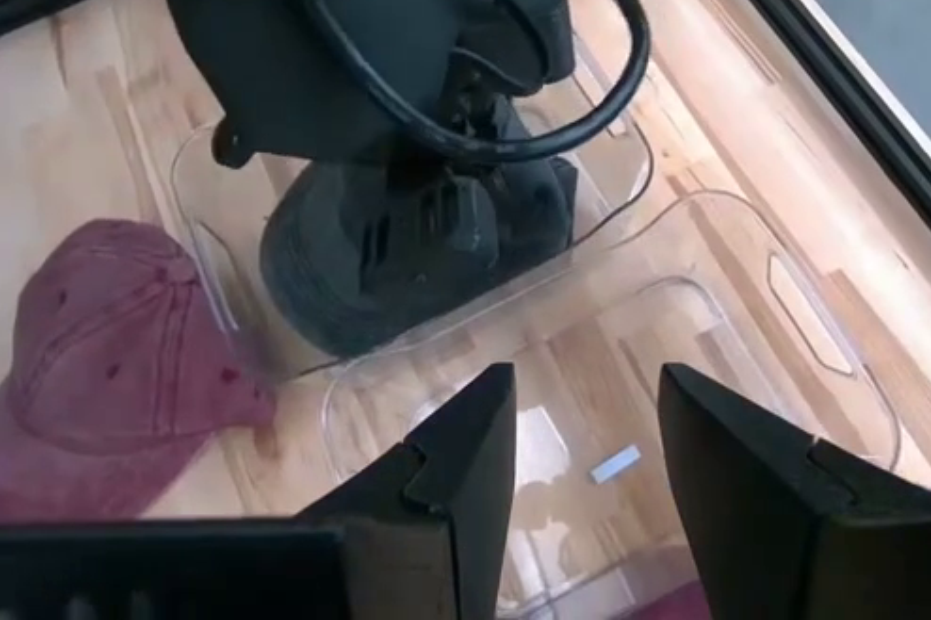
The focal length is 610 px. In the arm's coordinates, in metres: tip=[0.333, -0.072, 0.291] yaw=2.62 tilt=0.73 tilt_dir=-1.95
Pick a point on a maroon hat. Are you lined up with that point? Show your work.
Maroon hat: at (123, 387)
Going straight down, the gripper lands at: (614, 477)
Error right in the picture ≈ -0.284 m
Error up in the picture ≈ 0.046 m
Picture right, in the arm's axes = (cos(yaw), sin(yaw)) = (cos(2.62), sin(2.62)) = (-0.867, 0.498)
Picture up, in the arm's axes = (-sin(yaw), cos(yaw)) = (-0.498, -0.867)
Move = error right × picture right + error up × picture up = -0.284 × (-0.867, 0.498) + 0.046 × (-0.498, -0.867) = (0.223, -0.181) m
Target = tip + move = (0.333, -0.072) + (0.223, -0.181) = (0.556, -0.253) m
Length of the move = √(0.223² + (-0.181)²) = 0.287 m
Lined up (within 0.02 m)? 0.287 ≥ 0.02, so no
